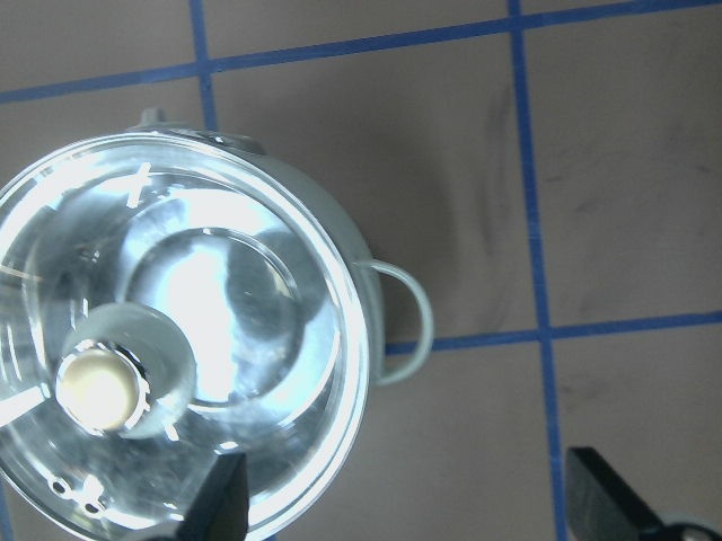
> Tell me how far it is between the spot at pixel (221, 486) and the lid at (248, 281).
0.262 meters
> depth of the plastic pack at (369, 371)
I'd need a view that shows the plastic pack, and this one doesn't.
